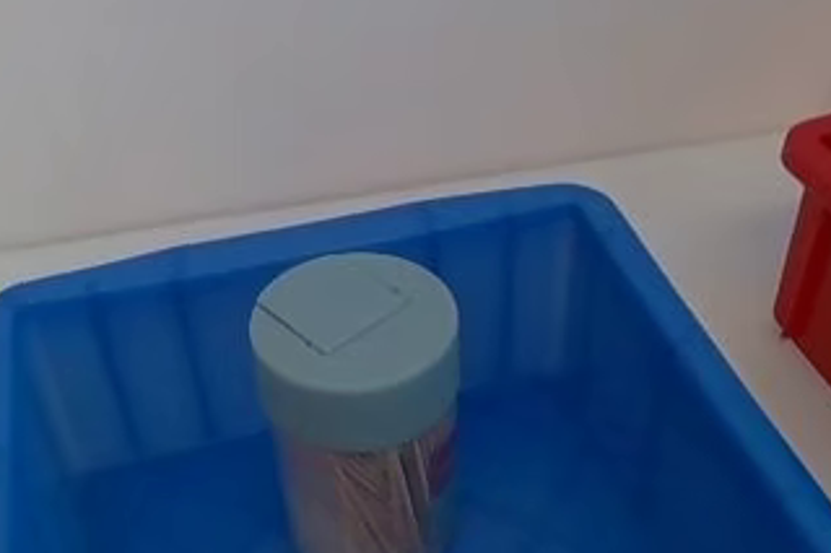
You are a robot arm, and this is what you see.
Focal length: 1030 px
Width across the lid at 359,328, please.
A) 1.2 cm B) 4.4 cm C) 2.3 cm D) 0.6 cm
B

